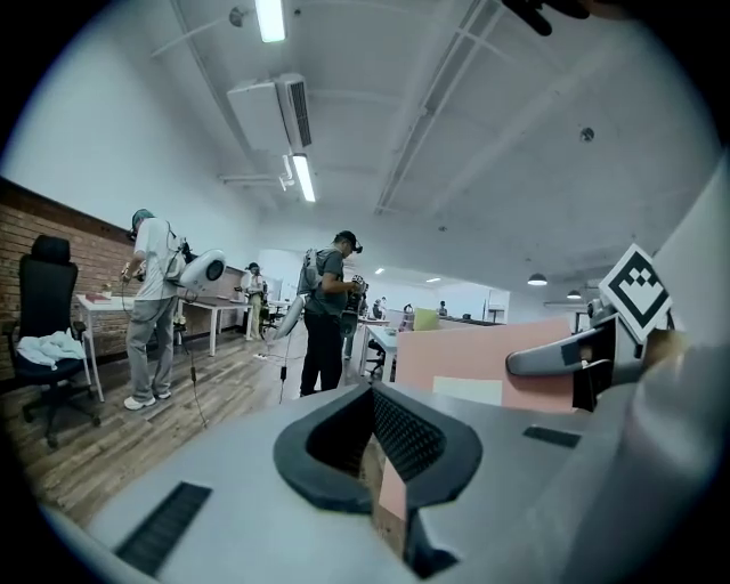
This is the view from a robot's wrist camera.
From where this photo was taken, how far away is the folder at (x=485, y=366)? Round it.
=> 0.2 m.
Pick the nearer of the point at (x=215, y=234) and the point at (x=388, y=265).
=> The point at (x=215, y=234).
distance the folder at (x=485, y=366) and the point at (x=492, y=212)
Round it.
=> 4.7 m.
